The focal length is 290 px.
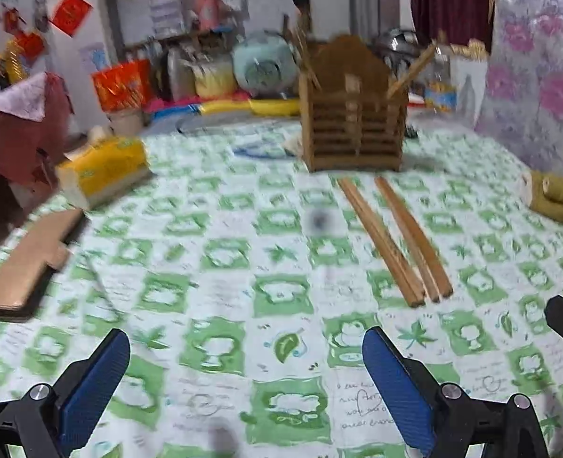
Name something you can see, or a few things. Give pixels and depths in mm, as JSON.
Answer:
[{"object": "tan wallet", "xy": [32, 266], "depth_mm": 205}, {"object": "yellow tissue box", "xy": [102, 172], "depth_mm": 326}, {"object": "slatted wooden utensil holder", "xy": [354, 118], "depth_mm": 362}, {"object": "green-and-white tablecloth", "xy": [237, 353], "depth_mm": 170}]

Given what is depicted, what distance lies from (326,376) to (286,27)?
8.436ft

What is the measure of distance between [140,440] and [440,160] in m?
0.543

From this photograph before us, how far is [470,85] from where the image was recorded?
2.491ft

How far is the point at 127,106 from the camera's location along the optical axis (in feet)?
5.556

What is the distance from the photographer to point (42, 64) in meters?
1.745

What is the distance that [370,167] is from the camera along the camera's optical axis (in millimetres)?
407

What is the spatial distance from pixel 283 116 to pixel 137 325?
2.136 ft

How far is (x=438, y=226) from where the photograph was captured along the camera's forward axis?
29.1cm

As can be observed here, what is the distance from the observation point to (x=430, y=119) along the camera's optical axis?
730 mm

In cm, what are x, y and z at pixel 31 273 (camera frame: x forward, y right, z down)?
(19.8, -23.6, 3.8)

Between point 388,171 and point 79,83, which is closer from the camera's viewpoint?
point 388,171

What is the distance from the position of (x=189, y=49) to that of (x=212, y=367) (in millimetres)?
2177

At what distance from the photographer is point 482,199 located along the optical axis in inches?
13.62

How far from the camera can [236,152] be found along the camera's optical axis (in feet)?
1.486

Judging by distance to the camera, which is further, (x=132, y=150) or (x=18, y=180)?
(x=18, y=180)

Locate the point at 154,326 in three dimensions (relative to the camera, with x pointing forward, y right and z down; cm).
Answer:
(18.5, -9.0, 7.0)

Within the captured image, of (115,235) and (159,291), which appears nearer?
(159,291)
